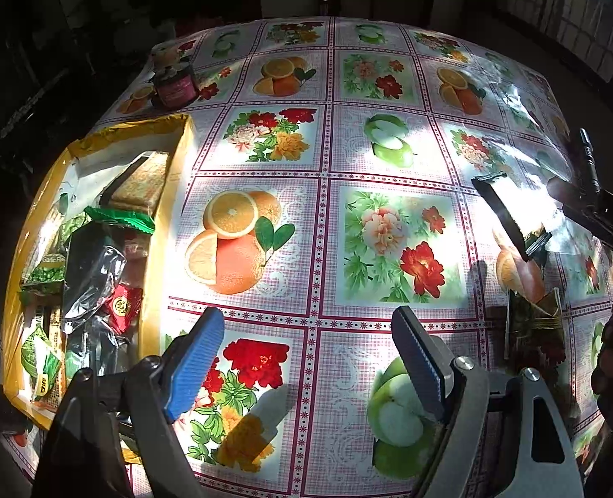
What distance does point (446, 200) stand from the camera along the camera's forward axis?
0.197m

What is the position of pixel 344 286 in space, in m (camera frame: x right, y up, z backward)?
(0.025, -0.024, -0.167)

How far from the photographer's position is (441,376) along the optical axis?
6.7cm

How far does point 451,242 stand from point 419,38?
0.367 metres

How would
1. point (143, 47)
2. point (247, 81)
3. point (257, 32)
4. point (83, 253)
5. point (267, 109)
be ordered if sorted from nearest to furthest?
point (83, 253) < point (267, 109) < point (247, 81) < point (257, 32) < point (143, 47)

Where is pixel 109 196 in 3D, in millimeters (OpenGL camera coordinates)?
(-133, 34, -136)

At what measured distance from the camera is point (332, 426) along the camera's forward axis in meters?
0.126

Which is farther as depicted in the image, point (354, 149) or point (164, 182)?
point (354, 149)

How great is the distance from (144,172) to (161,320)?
11.4 centimetres

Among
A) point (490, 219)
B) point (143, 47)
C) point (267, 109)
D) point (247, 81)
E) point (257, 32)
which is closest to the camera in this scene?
point (490, 219)

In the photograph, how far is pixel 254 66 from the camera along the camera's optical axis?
29.7cm

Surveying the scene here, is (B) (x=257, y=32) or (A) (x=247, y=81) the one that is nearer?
(A) (x=247, y=81)

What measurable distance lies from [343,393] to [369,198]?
14.3 centimetres

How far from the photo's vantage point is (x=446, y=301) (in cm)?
16.0

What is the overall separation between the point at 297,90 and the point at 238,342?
0.285 metres

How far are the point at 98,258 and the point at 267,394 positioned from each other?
5.47 inches

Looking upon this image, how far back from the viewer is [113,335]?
129mm

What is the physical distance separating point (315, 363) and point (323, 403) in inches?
1.01

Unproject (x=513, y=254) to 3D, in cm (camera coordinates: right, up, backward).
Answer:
(18.0, -0.6, -17.2)

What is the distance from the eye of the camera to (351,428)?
125 mm

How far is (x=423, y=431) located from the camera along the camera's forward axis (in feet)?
0.393

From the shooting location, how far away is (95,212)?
12.9 centimetres
